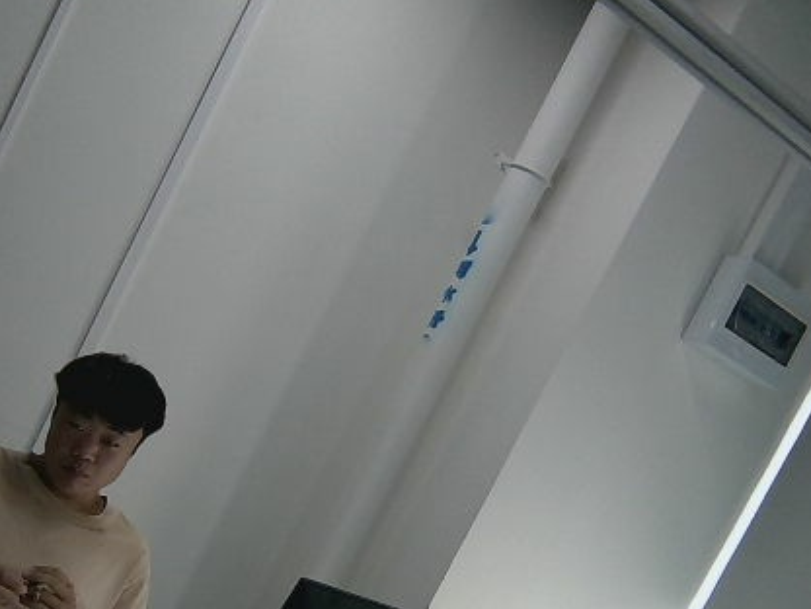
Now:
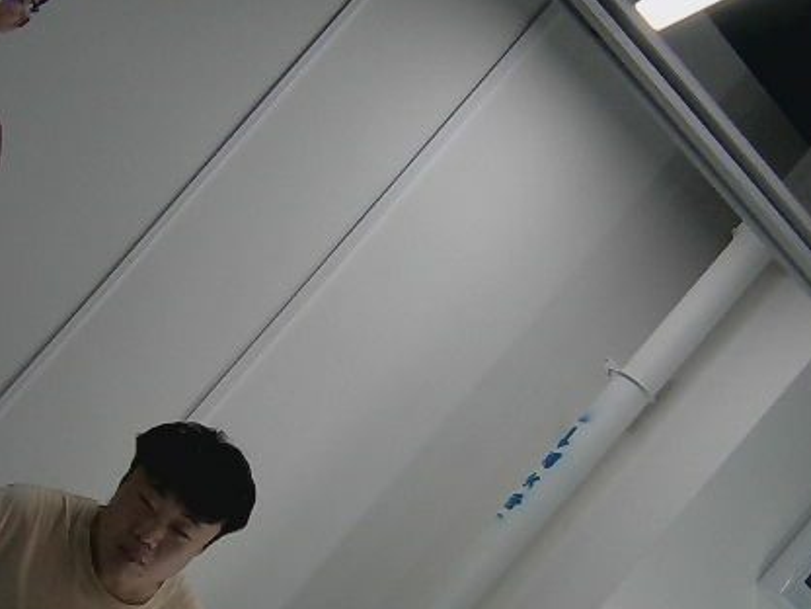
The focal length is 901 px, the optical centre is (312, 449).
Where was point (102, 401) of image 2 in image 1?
[3, 321]
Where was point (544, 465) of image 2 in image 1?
[459, 276]
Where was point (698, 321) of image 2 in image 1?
[577, 90]
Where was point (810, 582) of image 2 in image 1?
[729, 325]
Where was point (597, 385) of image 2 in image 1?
[493, 183]
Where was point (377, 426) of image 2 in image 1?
[286, 277]
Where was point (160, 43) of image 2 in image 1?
out of view
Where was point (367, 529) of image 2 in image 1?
[303, 382]
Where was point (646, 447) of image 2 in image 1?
[552, 232]
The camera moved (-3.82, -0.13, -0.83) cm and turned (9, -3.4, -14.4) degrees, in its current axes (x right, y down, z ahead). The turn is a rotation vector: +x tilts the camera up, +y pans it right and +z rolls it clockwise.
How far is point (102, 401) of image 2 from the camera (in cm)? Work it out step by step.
In image 1: (3, 321)
Lens distortion: small
Corrected for the turn = (3, 321) rotated by (-9, 3.4, 14.4) degrees = (88, 399)
Parallax in x = 88 − 102 = -14 px
Pixels from centre = 88 − 312 = -224 px
Depth = (focal length × move right − pixels from centre × move ahead) ÷ parallax = (901 × (-3.82) − (-224) × (-0.83)) ÷ (-14) = (-3441.82 − 185.92) ÷ (-14) = -3627.74 ÷ (-14) = 259.1 cm
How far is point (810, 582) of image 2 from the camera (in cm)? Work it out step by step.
In image 1: (729, 325)
Lens distortion: small
Corrected for the turn = (729, 325) rotated by (-9, 3.4, 14.4) degrees = (796, 582)
Parallax in x = 796 − 810 = -14 px
Pixels from centre = 796 − 312 = 484 px
Depth = (focal length × move right − pixels from centre × move ahead) ÷ parallax = (901 × (-3.82) − 484 × (-0.83)) ÷ (-14) = (-3441.82 − (-401.72)) ÷ (-14) = -3040.1 ÷ (-14) = 217.2 cm
